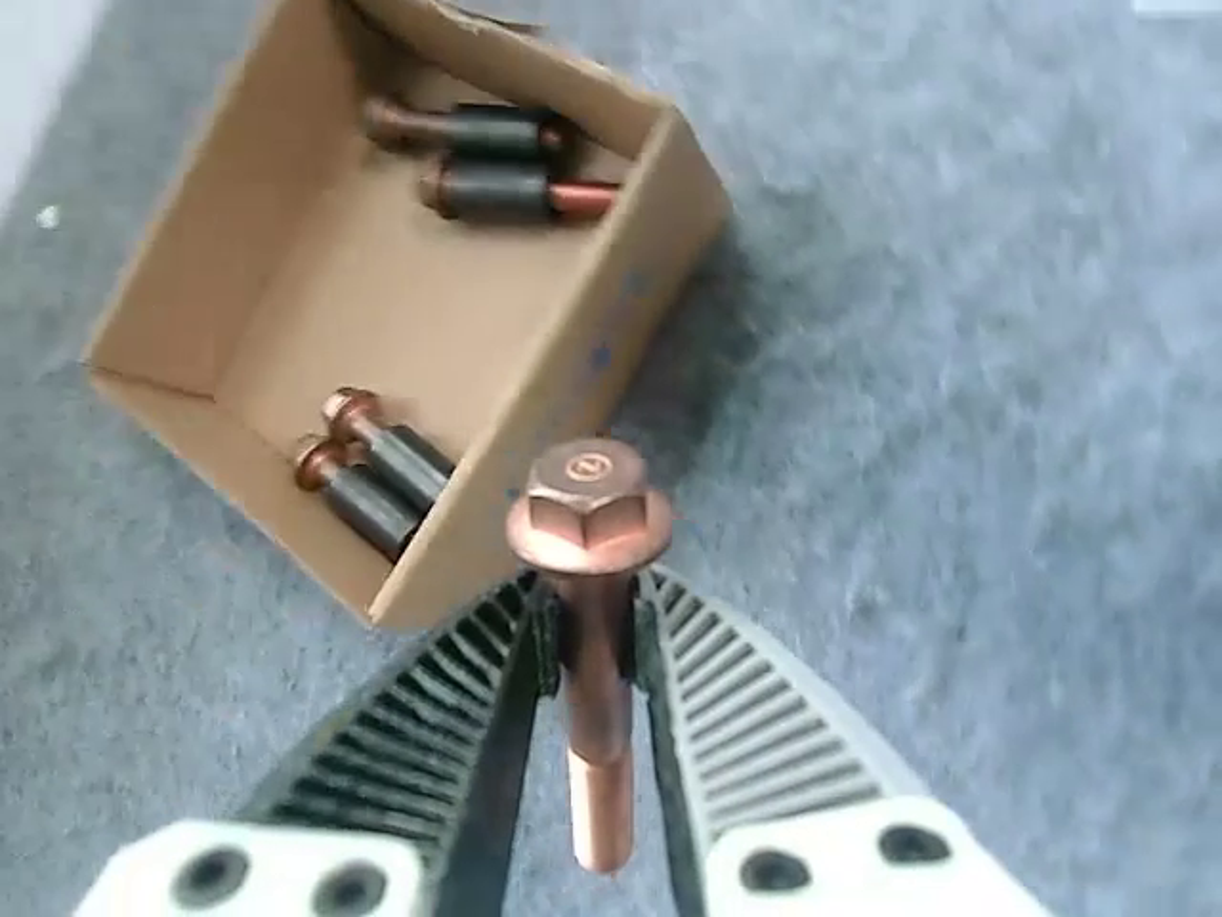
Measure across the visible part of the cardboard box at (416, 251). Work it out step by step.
Real span: about 15.8 cm
Edges: (256, 524), (540, 40)
Apparent span = sqrt((540 - 256)^2 + (524 - 40)^2) = 561 px
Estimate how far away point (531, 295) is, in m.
0.281
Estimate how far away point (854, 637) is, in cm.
22.8
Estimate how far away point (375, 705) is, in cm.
9.7
